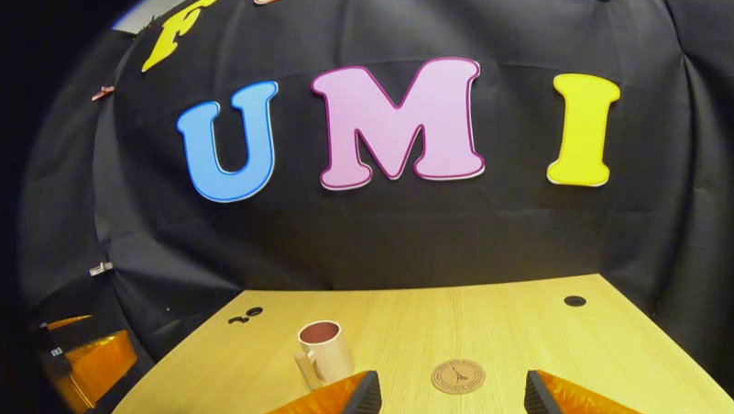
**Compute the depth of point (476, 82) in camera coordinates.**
I'd estimate 54.6 cm.

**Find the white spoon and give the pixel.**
I'd need a view that shows the white spoon, and this one doesn't.

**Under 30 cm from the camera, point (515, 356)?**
no

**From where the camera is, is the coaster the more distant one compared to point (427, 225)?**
no

